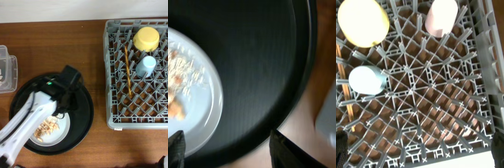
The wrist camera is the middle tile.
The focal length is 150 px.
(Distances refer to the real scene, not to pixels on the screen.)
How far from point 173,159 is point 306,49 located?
0.633ft

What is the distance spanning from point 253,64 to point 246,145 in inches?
5.03

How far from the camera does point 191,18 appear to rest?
16.5cm

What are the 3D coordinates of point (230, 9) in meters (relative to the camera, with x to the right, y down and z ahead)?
(-0.025, -0.086, 0.173)

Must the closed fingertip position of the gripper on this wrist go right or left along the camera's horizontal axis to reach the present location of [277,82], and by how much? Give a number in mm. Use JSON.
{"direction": "right", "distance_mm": 51}

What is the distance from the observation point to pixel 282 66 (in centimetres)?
21.1

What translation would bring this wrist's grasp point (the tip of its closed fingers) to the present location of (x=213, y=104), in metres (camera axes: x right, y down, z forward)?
(-0.038, -0.005, 0.109)

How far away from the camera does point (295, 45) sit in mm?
204

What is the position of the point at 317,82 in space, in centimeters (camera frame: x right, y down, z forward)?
(9.3, -0.2, 23.5)

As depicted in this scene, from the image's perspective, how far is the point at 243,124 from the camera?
0.230 meters

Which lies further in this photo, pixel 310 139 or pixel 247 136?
pixel 310 139

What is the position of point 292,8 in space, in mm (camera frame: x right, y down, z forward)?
(47, -89, 187)

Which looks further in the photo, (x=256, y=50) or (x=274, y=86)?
(x=274, y=86)

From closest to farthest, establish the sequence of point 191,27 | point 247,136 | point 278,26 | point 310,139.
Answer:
point 191,27 < point 278,26 < point 247,136 < point 310,139

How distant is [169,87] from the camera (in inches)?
7.04

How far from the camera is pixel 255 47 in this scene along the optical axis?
194mm

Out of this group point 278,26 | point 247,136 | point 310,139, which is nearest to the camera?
point 278,26

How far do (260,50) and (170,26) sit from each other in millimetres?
112

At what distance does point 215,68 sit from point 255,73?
5.3cm

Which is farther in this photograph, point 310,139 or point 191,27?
point 310,139

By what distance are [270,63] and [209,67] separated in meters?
0.081

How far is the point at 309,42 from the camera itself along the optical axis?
20.4cm

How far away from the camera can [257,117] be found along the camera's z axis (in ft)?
0.756

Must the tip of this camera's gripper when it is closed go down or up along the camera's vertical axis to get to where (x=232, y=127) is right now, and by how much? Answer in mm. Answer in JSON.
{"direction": "down", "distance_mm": 32}

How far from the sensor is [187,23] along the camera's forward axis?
166 mm

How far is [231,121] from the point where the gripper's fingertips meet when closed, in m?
0.132

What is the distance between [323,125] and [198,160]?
206mm
